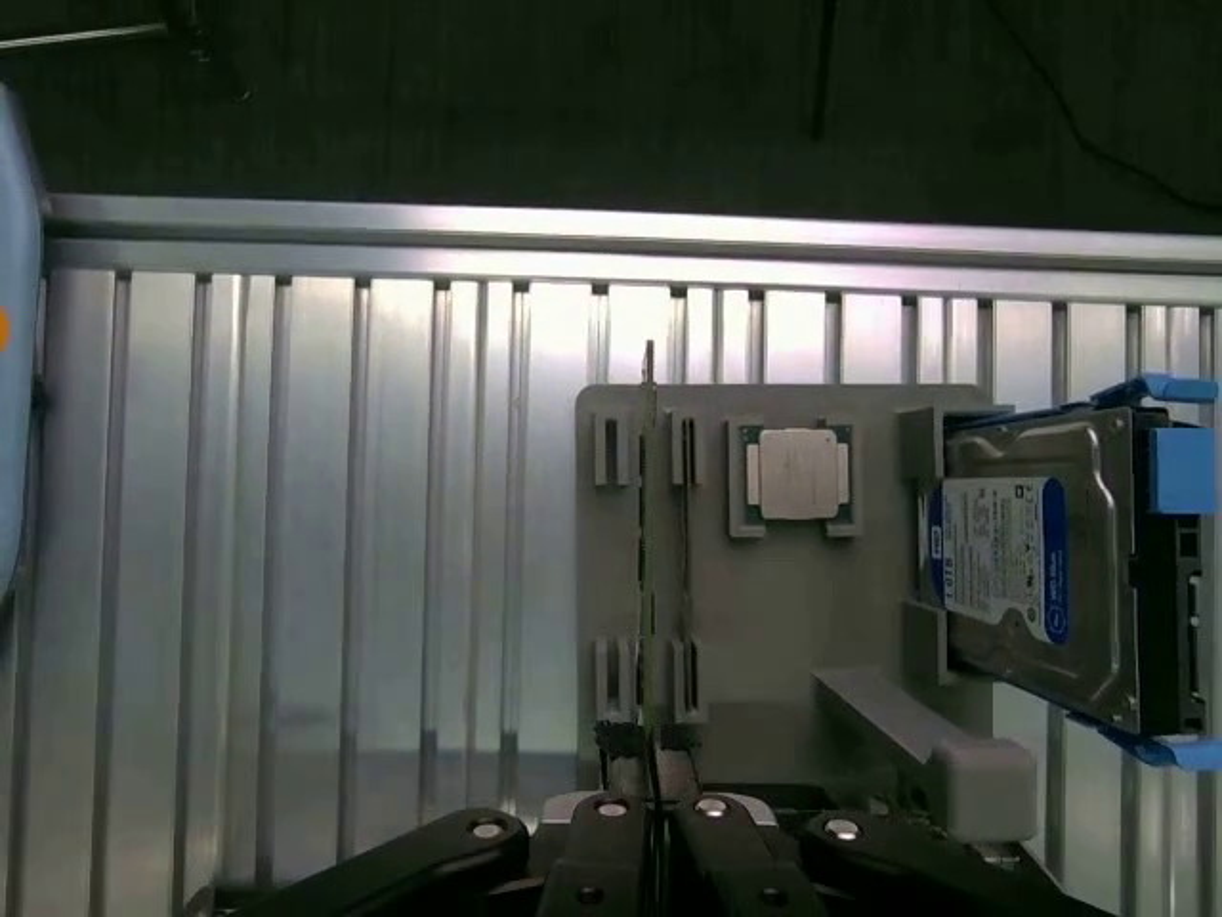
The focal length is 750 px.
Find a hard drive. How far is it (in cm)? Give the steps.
Location: (1032, 562)
Endpoints: (1060, 705), (1068, 409)
Span in pixels = √((1068 − 1060)² + (705 − 409)²) = 296 px
True span ≈ 10.3 cm
Distance from the camera = focal length × true span ÷ span in pixels = 750 × 10.3 ÷ 296 = 26.1 cm
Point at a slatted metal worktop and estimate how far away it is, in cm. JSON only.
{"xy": [289, 575], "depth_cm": 37.1}
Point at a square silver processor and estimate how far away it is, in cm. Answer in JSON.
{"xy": [797, 472], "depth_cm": 35.8}
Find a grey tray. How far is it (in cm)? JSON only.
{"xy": [764, 669], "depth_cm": 36.7}
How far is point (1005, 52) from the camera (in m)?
1.301
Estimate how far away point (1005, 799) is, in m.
0.232
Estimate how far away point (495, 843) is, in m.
0.096
